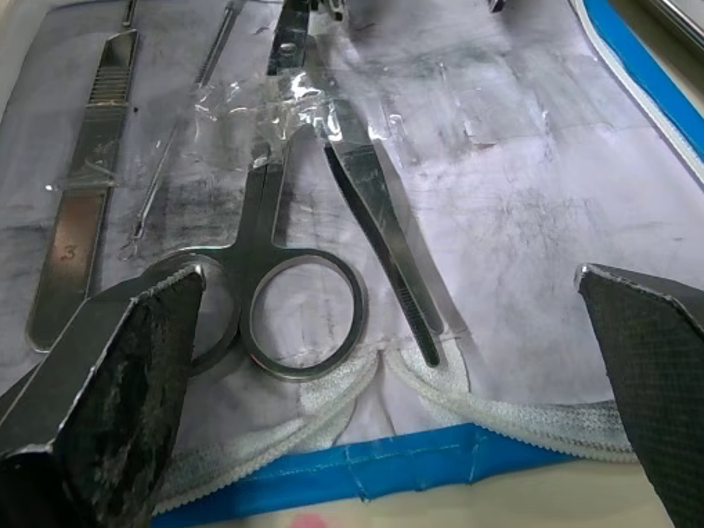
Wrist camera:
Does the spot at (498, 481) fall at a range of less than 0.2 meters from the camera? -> yes
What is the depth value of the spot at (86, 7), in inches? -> Its depth is about 5.9 inches.
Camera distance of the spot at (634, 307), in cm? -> 8.2 centimeters or so.
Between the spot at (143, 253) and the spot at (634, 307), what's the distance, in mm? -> The distance is about 87 millimeters.
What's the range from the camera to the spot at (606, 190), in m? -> I'd say 0.116 meters.
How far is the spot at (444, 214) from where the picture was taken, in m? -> Around 0.112 meters.
